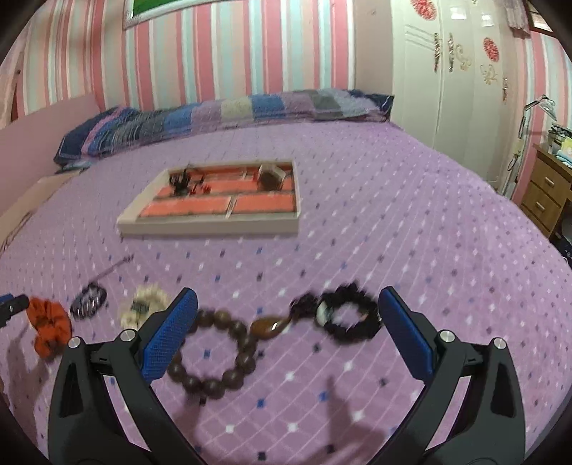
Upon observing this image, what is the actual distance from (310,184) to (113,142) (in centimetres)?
124.9

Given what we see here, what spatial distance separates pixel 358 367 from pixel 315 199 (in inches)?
12.21

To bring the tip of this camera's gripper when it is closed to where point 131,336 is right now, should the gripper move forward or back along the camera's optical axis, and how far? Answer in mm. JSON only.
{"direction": "back", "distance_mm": 70}

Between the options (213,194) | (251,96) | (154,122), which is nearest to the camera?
(213,194)

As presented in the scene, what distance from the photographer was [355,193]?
42.9cm

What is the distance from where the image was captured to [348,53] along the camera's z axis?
131.6 centimetres

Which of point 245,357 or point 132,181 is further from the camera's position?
point 132,181

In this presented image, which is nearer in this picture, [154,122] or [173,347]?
[173,347]

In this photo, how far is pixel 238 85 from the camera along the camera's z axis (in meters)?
1.427

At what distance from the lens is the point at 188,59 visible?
4.023 ft

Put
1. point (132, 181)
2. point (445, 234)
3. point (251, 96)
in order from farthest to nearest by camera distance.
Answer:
1. point (251, 96)
2. point (132, 181)
3. point (445, 234)

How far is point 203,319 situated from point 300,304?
0.100 m

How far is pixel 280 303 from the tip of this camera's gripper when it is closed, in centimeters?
11.6

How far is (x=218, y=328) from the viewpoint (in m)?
0.206

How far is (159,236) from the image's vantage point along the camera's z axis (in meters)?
0.334

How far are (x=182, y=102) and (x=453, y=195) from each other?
1.850 meters

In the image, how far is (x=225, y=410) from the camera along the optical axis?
0.135 metres

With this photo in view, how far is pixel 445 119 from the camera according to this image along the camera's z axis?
1090 millimetres

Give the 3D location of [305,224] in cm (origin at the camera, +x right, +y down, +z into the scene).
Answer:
(3.3, -0.6, 35.6)

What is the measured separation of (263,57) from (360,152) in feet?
4.339

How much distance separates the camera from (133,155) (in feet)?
2.743

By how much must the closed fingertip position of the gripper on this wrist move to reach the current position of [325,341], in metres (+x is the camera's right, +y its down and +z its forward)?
(0.037, 0.073, 0.062)

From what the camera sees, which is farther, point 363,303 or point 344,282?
point 344,282

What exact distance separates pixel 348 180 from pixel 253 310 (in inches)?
14.26

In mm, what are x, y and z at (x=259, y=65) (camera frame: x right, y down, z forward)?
(-198, -1243, 1348)

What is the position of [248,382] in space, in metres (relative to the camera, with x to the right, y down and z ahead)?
(-0.033, 0.138, 0.159)

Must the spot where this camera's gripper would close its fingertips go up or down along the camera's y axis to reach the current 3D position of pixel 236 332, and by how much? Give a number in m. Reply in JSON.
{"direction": "down", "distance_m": 0.064}
